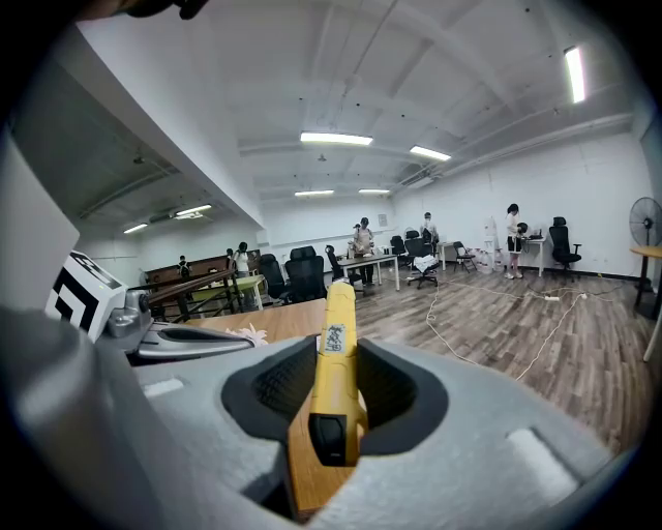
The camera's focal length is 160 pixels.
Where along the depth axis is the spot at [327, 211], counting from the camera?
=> From the viewpoint of this photo, the spot at [327, 211] is 574 centimeters away.
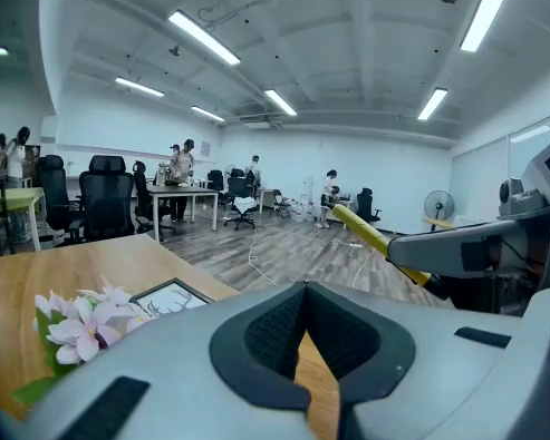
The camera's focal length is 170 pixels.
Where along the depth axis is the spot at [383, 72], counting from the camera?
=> From the viewpoint of this photo, the spot at [383, 72] is 239 centimeters away.
